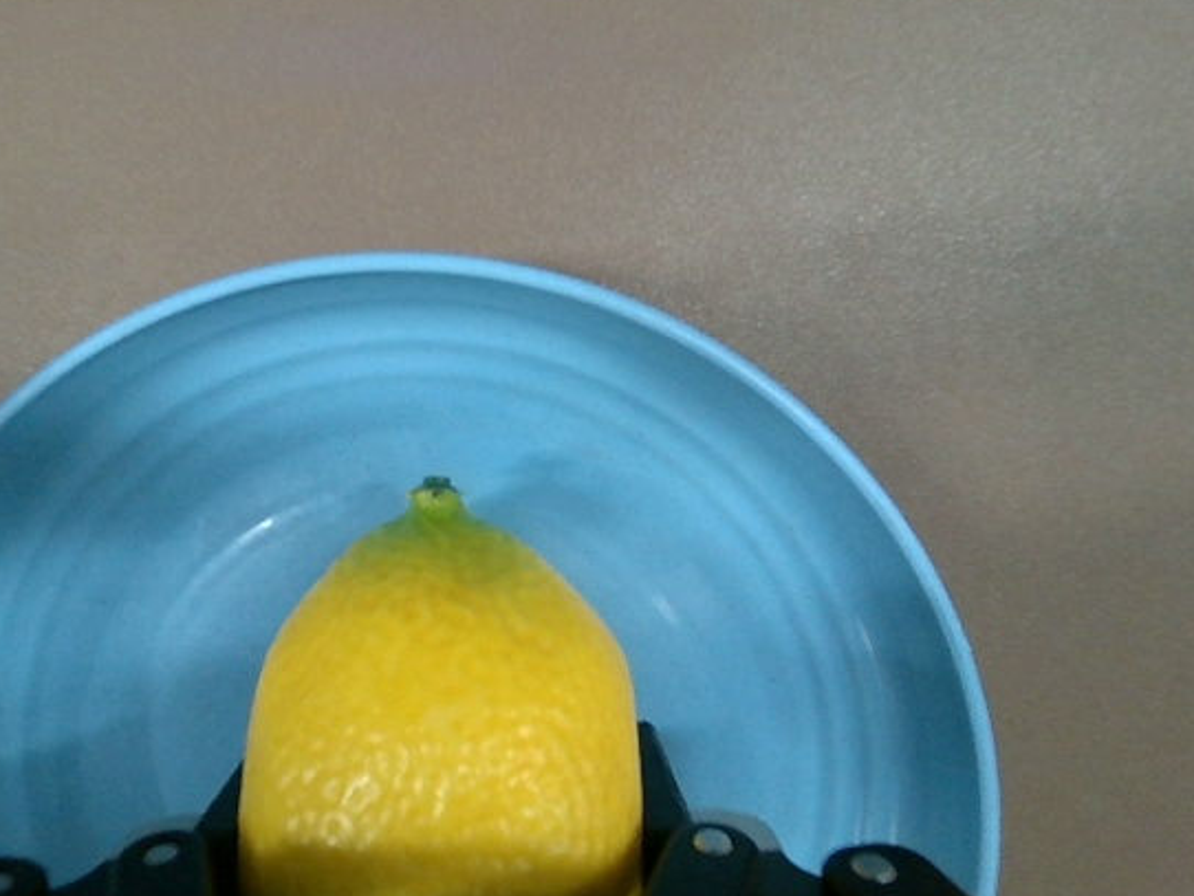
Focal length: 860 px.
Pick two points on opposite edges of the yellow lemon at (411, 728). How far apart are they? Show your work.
Real span ≈ 5.4 cm
Edges: (250, 728), (637, 728)
Span in pixels = 637 - 250 = 387 px
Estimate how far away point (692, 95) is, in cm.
15.4
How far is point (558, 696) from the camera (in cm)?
11.0
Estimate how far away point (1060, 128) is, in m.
0.15
